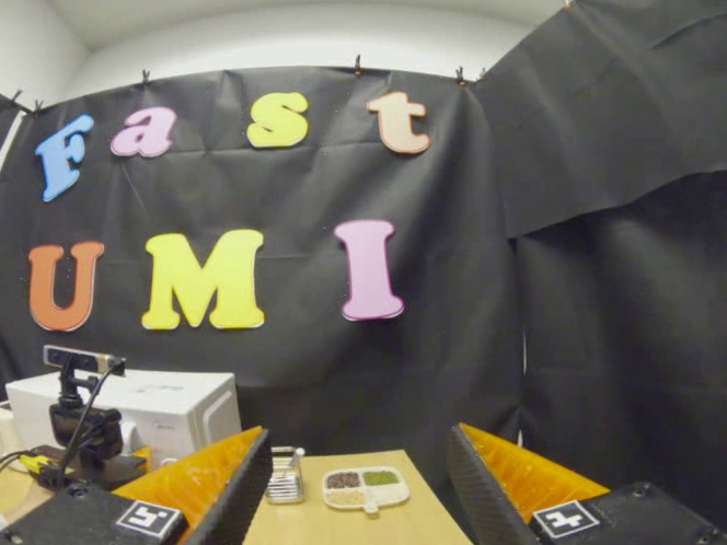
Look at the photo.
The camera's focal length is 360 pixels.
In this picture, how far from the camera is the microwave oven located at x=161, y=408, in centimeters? 41.9cm
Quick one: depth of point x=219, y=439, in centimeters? 52.8cm
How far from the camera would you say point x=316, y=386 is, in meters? 0.881m
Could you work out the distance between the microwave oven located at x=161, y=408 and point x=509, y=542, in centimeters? 51.2cm
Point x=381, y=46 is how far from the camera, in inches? 51.7in
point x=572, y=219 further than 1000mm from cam No
